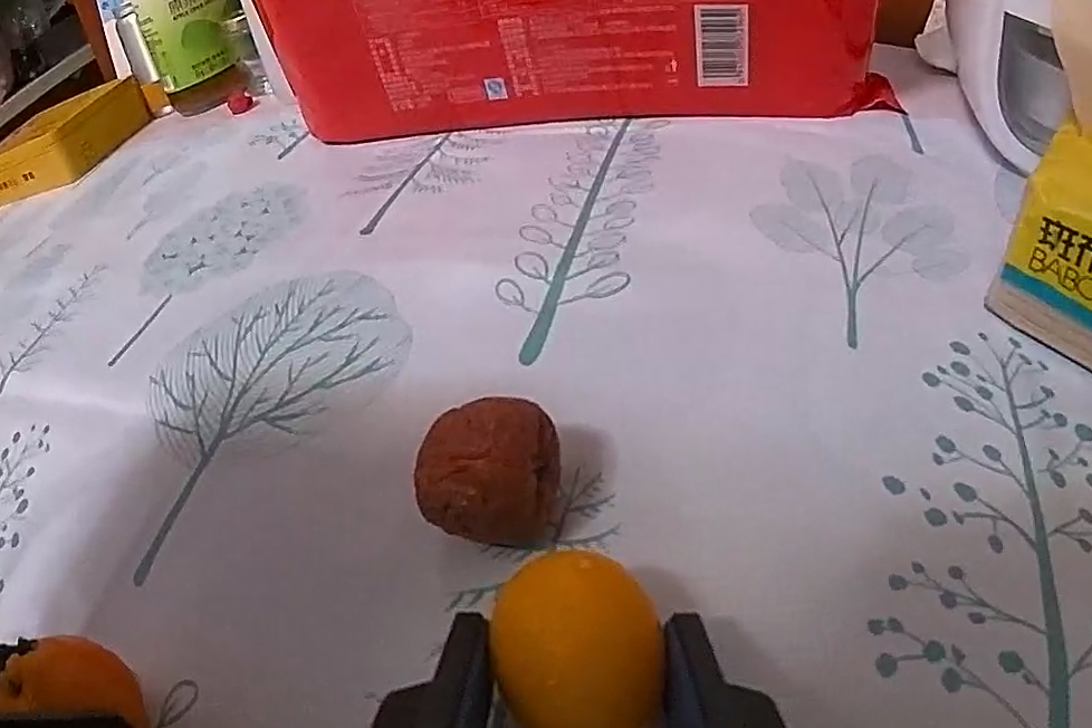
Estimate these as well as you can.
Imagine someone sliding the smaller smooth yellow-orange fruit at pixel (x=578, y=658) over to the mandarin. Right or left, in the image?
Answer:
left
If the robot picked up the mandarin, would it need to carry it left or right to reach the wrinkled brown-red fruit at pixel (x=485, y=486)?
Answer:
right
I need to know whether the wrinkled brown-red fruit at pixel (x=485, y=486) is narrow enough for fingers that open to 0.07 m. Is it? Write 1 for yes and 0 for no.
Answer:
1
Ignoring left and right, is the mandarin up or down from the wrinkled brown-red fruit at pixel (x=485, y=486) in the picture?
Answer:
down
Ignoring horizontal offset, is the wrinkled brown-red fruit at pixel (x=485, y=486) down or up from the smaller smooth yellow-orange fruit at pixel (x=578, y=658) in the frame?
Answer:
up
